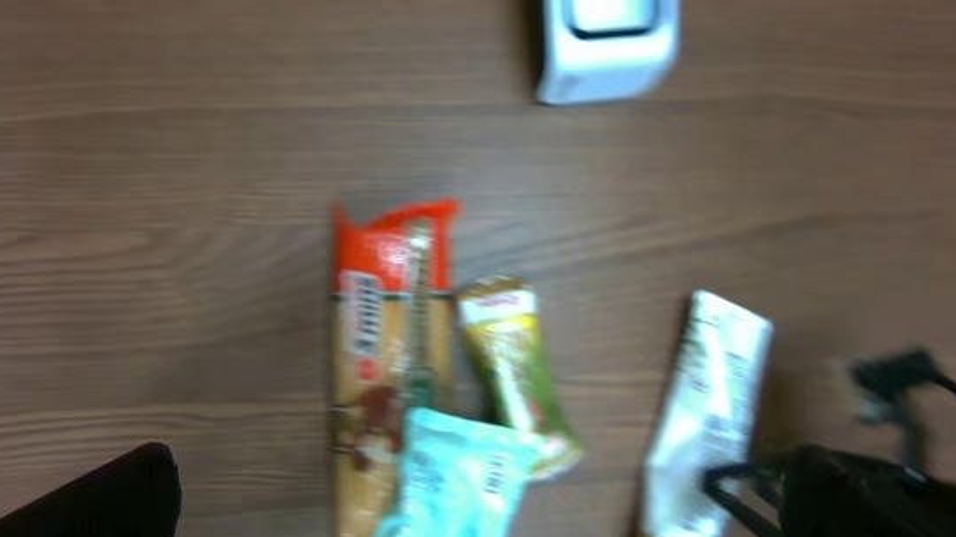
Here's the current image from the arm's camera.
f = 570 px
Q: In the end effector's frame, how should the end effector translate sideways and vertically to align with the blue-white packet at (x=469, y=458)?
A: 0.001m right, then 0.188m down
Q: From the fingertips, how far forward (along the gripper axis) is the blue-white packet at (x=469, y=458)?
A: ~0.199m
